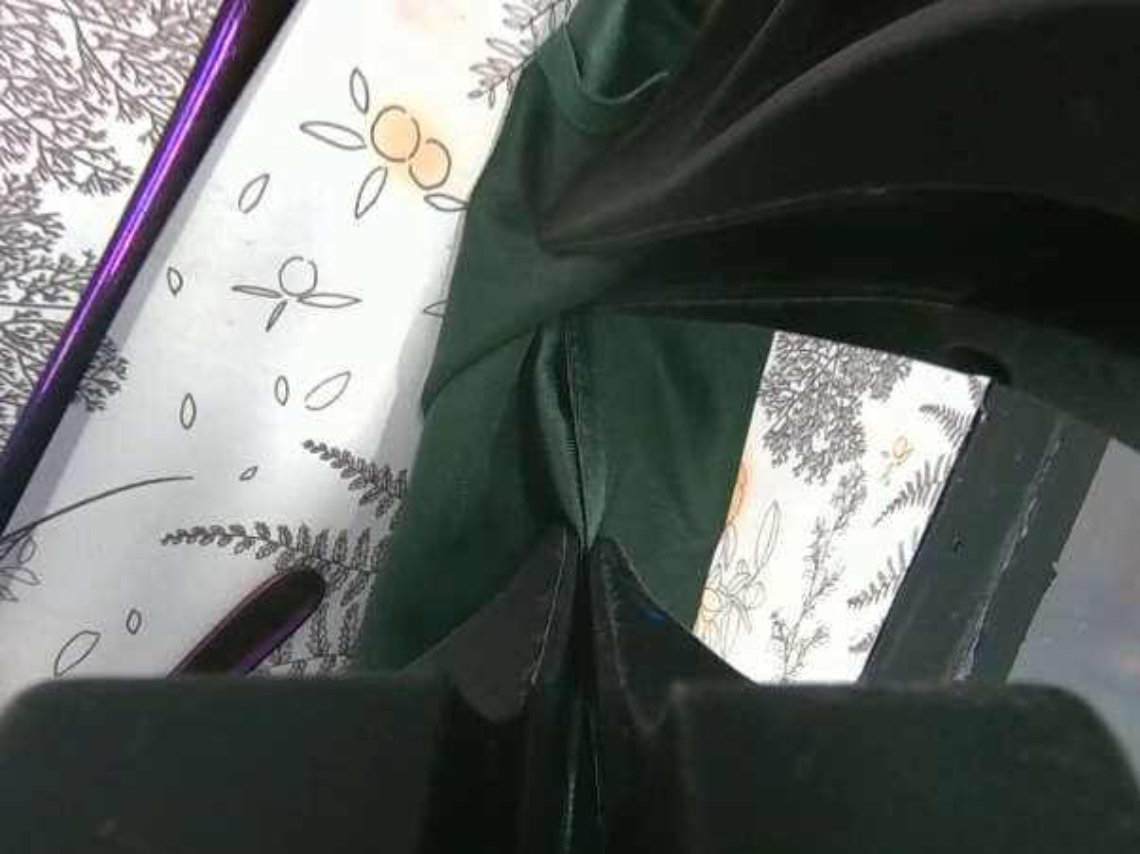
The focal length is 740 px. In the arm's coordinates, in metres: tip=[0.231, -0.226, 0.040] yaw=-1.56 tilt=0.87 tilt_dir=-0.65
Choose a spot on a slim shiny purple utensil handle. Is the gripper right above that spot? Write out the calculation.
Slim shiny purple utensil handle: at (246, 29)
Where the gripper would land: (583, 549)
Error right in the picture ~ -0.051 m
Error up in the picture ~ 0.091 m
Picture right, in the arm's axes = (cos(yaw), sin(yaw)) = (cos(-1.56), sin(-1.56)) = (0.011, -1.000)
Picture up, in the arm's axes = (-sin(yaw), cos(yaw)) = (1.000, 0.011)
Move = error right * picture right + error up * picture up = -0.051 * (0.011, -1.000) + 0.091 * (1.000, 0.011) = (0.090, 0.052) m
Goal = tip + move = (0.231, -0.226) + (0.090, 0.052) = (0.321, -0.174) m
Distance to move = sqrt(0.090**2 + 0.052**2) = 0.104 m
Lined up (within 0.02 m)? 0.104 >= 0.02, so no
